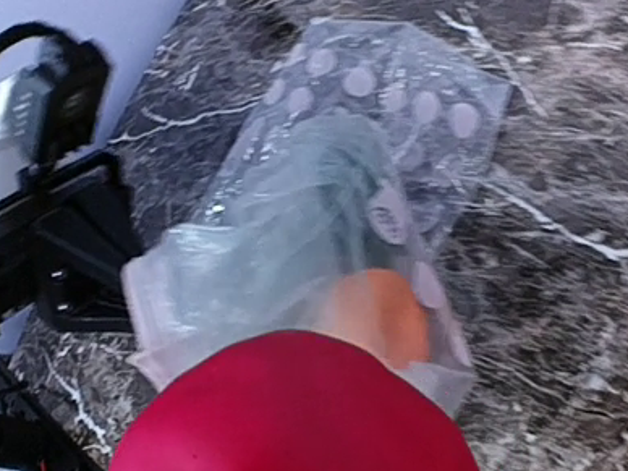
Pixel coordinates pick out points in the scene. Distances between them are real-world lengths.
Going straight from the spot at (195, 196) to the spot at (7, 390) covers fifteen inches.
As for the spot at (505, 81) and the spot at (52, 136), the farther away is the spot at (505, 81).
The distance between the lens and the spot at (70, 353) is twenty-four inches.
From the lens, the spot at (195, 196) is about twenty-three inches away.
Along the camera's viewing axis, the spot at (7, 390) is twenty-five inches out.
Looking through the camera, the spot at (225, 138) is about twenty-three inches away.
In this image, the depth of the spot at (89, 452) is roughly twenty inches.
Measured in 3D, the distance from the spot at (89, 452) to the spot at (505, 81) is twenty-one inches.
